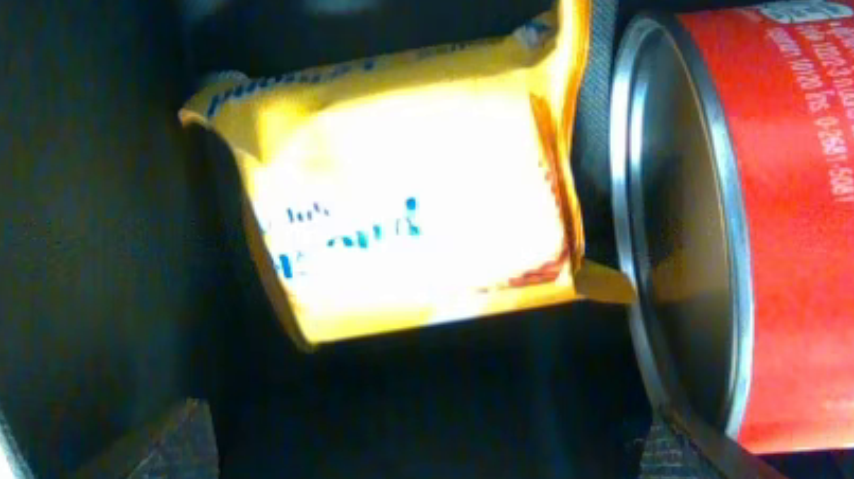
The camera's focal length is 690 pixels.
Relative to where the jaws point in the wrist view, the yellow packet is 3 cm up.
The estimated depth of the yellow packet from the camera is 11 cm.
